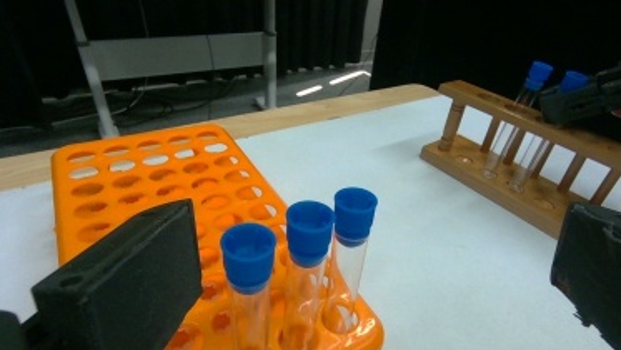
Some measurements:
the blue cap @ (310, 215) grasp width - 1.4 centimetres.
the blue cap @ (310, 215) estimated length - 2.2 centimetres.
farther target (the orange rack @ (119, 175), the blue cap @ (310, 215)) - The orange rack.
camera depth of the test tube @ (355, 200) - 14.1 centimetres.
